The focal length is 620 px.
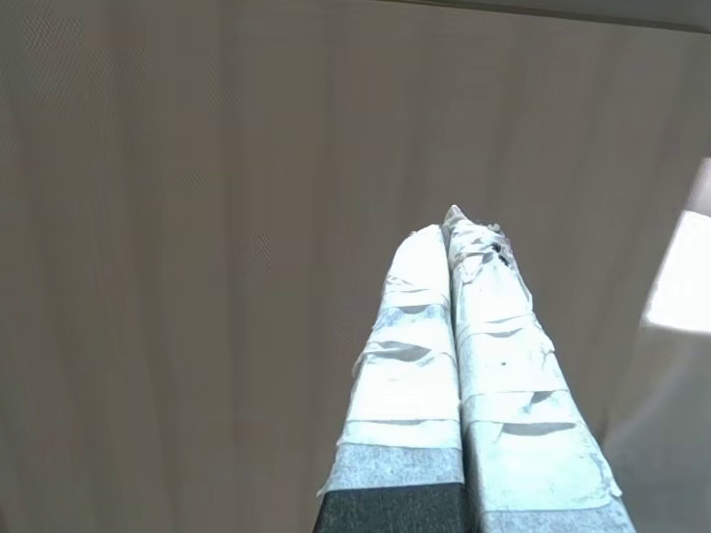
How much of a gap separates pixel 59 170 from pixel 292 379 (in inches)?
7.45

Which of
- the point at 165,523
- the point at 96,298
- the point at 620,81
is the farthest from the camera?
the point at 165,523

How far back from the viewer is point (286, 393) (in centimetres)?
42.6

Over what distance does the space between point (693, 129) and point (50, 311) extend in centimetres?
39.1

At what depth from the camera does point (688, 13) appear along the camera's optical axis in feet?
1.005

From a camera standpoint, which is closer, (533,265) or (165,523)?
(533,265)

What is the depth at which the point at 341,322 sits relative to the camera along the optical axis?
0.399 m

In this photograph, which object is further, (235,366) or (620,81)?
(235,366)

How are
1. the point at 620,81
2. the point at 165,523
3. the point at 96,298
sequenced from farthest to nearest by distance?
the point at 165,523 > the point at 96,298 > the point at 620,81

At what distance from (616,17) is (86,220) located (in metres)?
0.304

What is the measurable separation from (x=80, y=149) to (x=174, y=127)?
5.2cm

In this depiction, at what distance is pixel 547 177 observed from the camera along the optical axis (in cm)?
35.1

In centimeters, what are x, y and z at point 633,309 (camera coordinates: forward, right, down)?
(40.3, 18.6, 2.8)

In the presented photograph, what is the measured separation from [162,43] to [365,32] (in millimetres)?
100

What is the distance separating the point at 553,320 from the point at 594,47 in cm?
17.5

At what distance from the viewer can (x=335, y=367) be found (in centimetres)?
41.7

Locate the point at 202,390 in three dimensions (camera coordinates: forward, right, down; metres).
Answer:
(0.422, -0.102, 0.083)

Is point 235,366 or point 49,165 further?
point 235,366

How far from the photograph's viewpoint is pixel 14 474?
45.5 centimetres

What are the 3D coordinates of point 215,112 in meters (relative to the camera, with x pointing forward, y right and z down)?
(0.328, -0.072, -0.080)

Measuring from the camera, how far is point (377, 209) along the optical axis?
1.176 feet

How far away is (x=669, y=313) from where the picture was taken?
0.539m

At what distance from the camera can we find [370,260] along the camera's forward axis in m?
0.375
